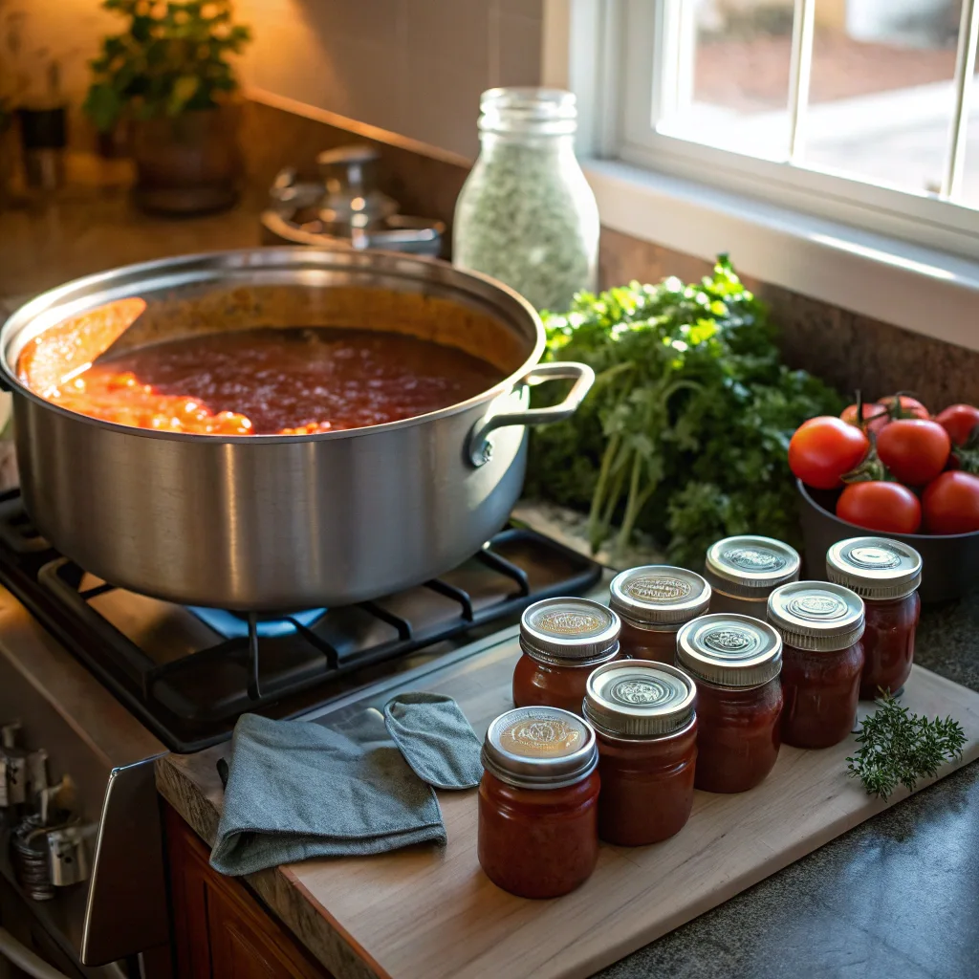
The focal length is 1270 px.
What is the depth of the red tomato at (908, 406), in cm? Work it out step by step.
Edge pixels: (879, 399), (930, 418)
Actual size ≈ 5.2 cm
Apparent size = √((930 − 879)² + (418 − 399)²) = 54 px
Distance = focal length × actual size / apparent size = 1270 × 5.2 / 54 = 122.3 cm
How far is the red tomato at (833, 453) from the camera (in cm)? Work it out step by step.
Edge pixels: (788, 451), (868, 451)
Actual size ≈ 7.7 cm
Apparent size = 868 − 788 = 80 px
Distance = focal length × actual size / apparent size = 1270 × 7.7 / 80 = 122.2 cm
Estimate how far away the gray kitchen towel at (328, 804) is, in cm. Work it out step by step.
Edge pixels: (217, 828), (445, 826)
Actual size ≈ 16.9 cm
Apparent size = √((445 − 217)² + (828 − 826)²) = 228 px
Distance = focal length × actual size / apparent size = 1270 × 16.9 / 228 = 94.1 cm
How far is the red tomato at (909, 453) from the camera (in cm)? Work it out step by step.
Edge pixels: (876, 448), (951, 448)
Actual size ≈ 7.0 cm
Apparent size = 951 − 876 = 75 px
Distance = focal length × actual size / apparent size = 1270 × 7.0 / 75 = 118.5 cm
